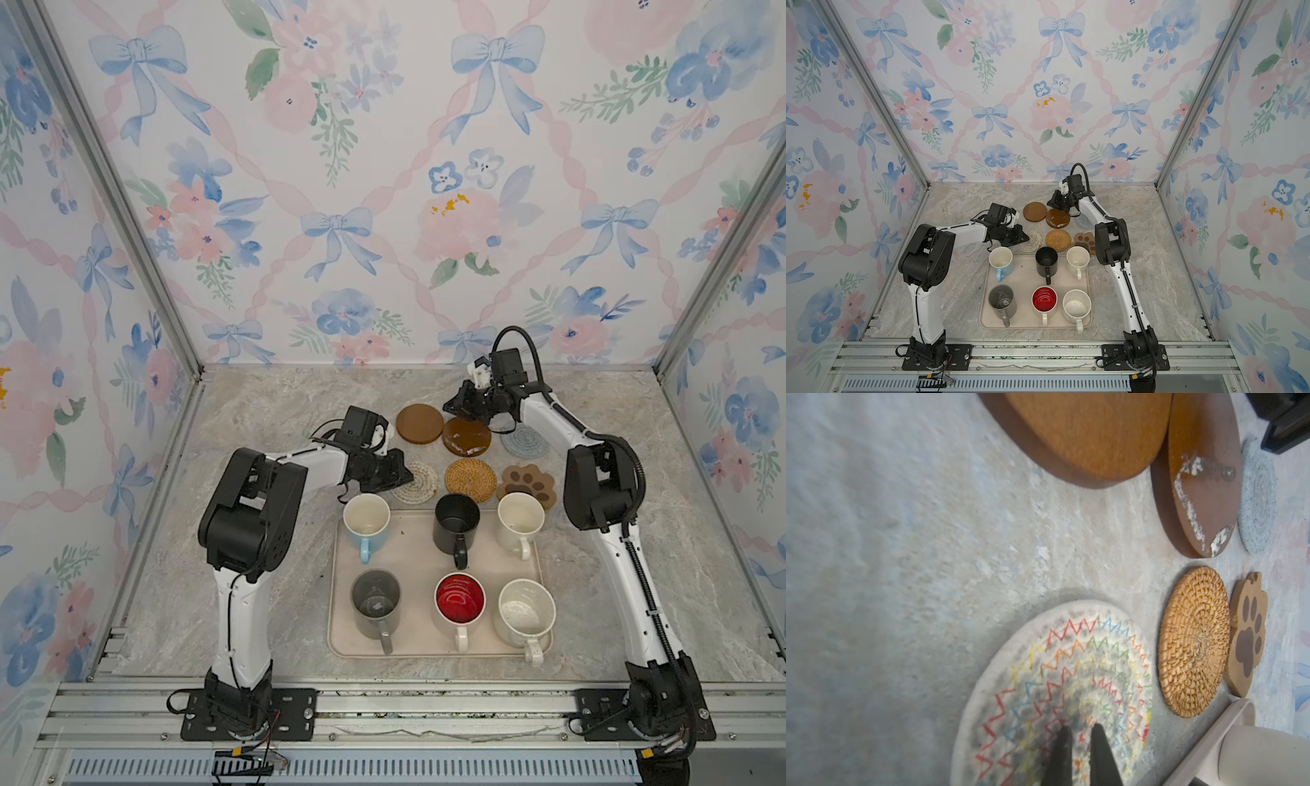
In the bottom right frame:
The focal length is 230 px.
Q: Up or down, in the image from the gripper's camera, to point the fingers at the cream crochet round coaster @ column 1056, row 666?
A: Head up to aim at the cream crochet round coaster @ column 1056, row 666.
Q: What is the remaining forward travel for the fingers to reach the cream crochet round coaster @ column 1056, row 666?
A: Still 1.0 centimeters.
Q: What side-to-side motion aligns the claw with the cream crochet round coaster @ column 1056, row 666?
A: Maybe 0.7 centimeters left.
